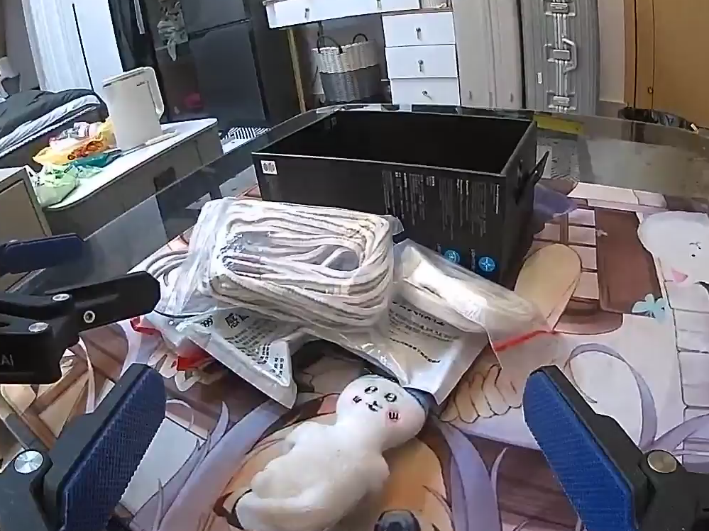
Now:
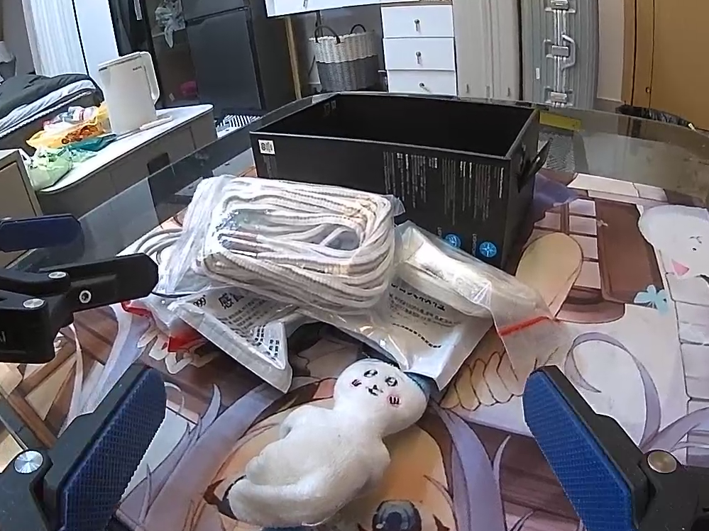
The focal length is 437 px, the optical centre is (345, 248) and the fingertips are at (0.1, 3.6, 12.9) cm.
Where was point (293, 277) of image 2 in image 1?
[296, 297]
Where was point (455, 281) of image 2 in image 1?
[452, 298]
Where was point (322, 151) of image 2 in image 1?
[322, 171]
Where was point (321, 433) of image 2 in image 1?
[322, 449]
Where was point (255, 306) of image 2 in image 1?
[260, 325]
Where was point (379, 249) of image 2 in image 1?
[378, 268]
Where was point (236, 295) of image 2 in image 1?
[242, 316]
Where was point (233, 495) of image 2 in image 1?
[241, 508]
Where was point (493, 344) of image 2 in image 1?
[491, 358]
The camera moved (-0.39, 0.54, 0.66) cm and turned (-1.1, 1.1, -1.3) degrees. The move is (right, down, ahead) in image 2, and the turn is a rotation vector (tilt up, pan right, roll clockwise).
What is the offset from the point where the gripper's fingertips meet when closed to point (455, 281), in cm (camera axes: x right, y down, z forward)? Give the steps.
Same point in image 1: (452, 298)
Lens distortion: small
Corrected for the turn = (452, 298) rotated by (1.1, -1.1, 1.3) degrees = (442, 292)
Disparity in x = 442 - 455 = -13 px
Pixels from centre = 442 - 345 = 97 px
Depth = (focal length · move right - pixels from centre · move ahead) / disparity = (437 · (-0.39) - 97 · 0.66) / (-13) = (-170.43 - 64.02) / (-13) = -234.45 / (-13) = 18.0 cm
Right of the camera = (x - centre x) · depth / focal length = (455 - 345) · 18.0 / 437 = 4.5 cm
Down from the camera = (y - centre y) · depth / focal length = (281 - 248) · 18.0 / 437 = 1.4 cm
From the fingertips = (right, down, depth) - fingertips = (4.5, 1.4, 18.0) - (0.1, 3.6, 12.9) = (4.4, -2.2, 5.1) cm
Between the fingers? no
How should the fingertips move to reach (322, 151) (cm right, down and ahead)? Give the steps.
Same point in image 1: (322, 171)
Lens distortion: small
Corrected for the turn = (322, 171) rotated by (1.1, -1.1, 1.3) degrees = (315, 162)
Disparity in y = 162 - 151 = 11 px
Pixels from centre = 162 - 248 = -86 px
Depth = (focal length · move down - pixels from centre · move ahead) / disparity = (437 · 0.54 - (-86) · 0.66) / 11 = (235.98 - (-56.76)) / 11 = 292.74 / 11 = 26.6 cm
Right of the camera = (x - centre x) · depth / focal length = (322 - 345) · 26.6 / 437 = -1.4 cm
Down from the camera = (y - centre y) · depth / focal length = (151 - 248) · 26.6 / 437 = -5.9 cm
From the fingertips = (right, down, depth) - fingertips = (-1.4, -5.9, 26.6) - (0.1, 3.6, 12.9) = (-1.5, -9.5, 13.7) cm
Between the fingers? no
